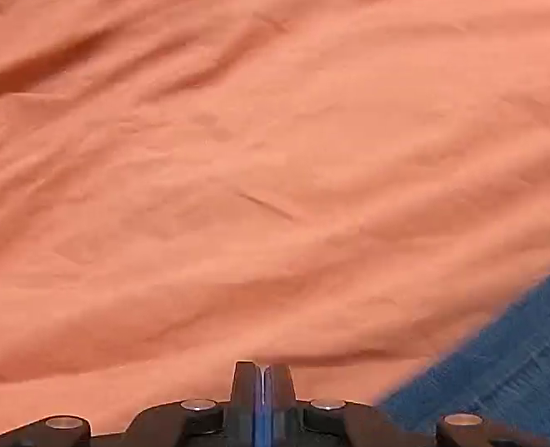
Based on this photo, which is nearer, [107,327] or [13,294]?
[107,327]

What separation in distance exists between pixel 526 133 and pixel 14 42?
1.941 ft

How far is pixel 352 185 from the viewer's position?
354 millimetres

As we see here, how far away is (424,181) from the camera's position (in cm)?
32.9

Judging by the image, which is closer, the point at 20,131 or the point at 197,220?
the point at 197,220

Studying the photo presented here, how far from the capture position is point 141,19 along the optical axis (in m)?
0.690

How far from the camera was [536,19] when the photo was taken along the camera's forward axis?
1.390 ft

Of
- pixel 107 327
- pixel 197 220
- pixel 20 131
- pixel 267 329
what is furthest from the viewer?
pixel 20 131

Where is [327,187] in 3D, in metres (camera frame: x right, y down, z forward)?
(0.030, -0.021, 0.361)

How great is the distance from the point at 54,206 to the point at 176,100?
143 mm

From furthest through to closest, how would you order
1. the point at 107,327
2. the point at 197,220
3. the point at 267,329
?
the point at 197,220 > the point at 107,327 > the point at 267,329

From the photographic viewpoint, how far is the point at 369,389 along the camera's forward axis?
244 mm

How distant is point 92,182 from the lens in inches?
18.13

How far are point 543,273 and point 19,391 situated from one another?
0.274 meters

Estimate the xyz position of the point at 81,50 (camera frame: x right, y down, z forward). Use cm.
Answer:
(-22.6, -20.3, 67.9)

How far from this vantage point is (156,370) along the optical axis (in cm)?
27.4

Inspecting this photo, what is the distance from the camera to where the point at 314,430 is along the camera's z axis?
108 mm

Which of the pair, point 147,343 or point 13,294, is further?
point 13,294

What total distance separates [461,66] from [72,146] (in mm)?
322

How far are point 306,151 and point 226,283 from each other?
11.7cm

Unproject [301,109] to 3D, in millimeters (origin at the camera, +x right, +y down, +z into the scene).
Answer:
(19, -82, 440)

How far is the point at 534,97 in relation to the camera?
351 mm

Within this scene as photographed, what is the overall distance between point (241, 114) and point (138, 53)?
0.729 ft
